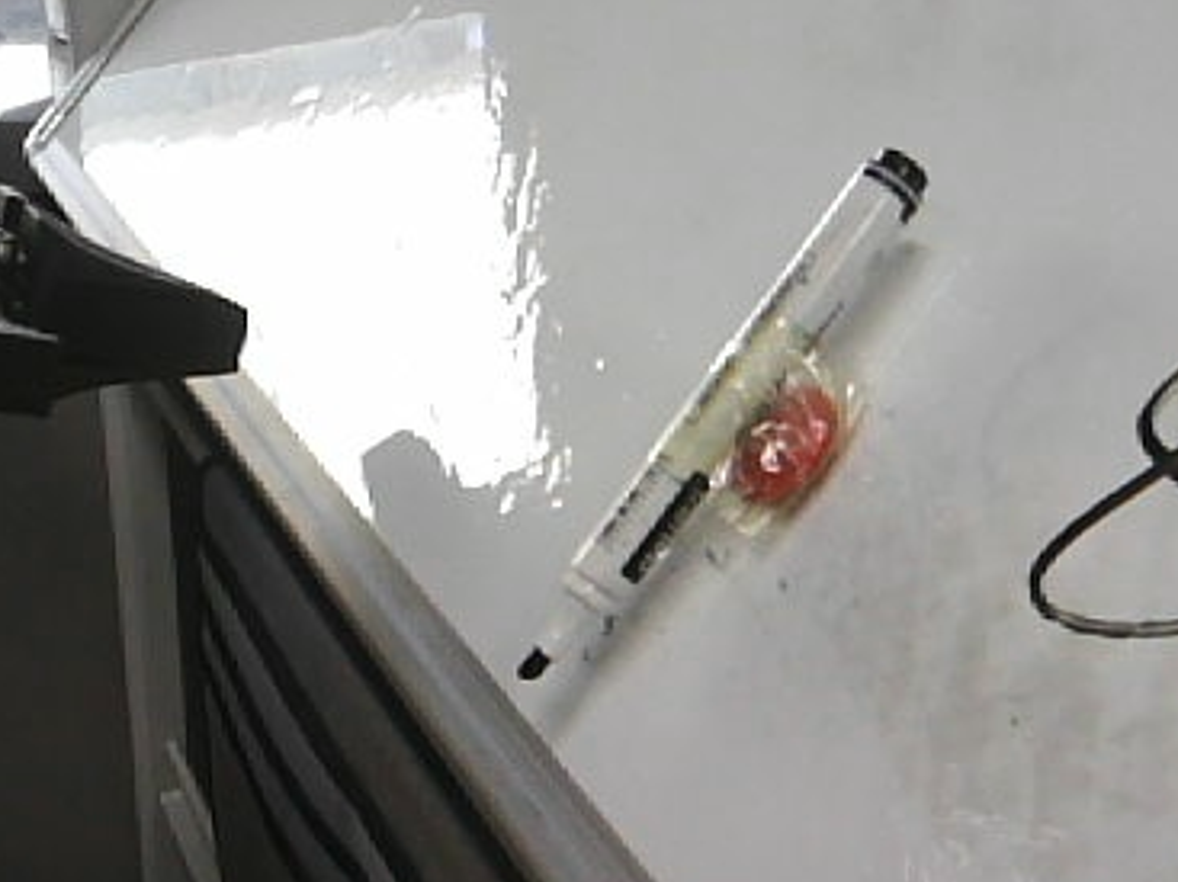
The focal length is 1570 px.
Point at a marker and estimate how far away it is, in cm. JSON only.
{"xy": [823, 280], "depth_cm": 34.6}
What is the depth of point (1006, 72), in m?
0.367
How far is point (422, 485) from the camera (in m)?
0.460
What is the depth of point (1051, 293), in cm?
32.7
